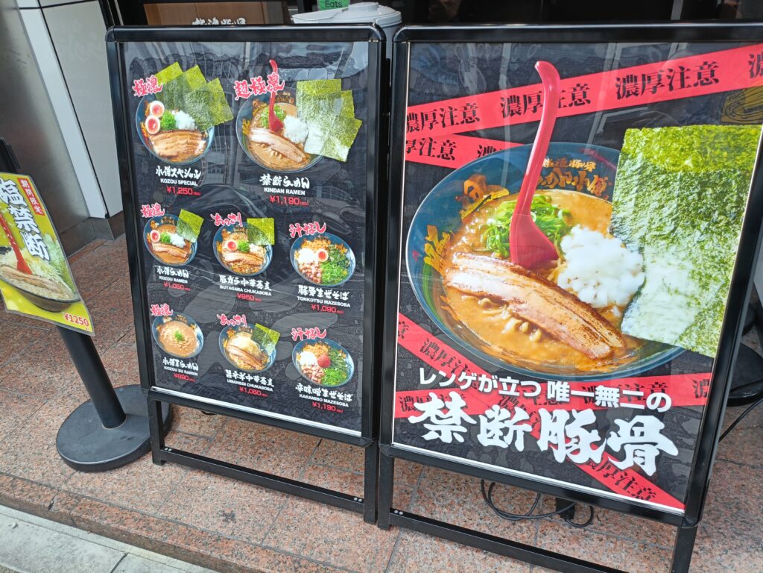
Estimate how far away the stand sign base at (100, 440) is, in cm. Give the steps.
Endpoints: (56, 435), (149, 435)
Physical span ~ 27.3 cm
Apparent span = 149 - 56 = 93 px
Focal length ~ 550 px
Distance from the camera = focal length * physical span / apparent span = 550 * 27.3 / 93 = 161.5 cm
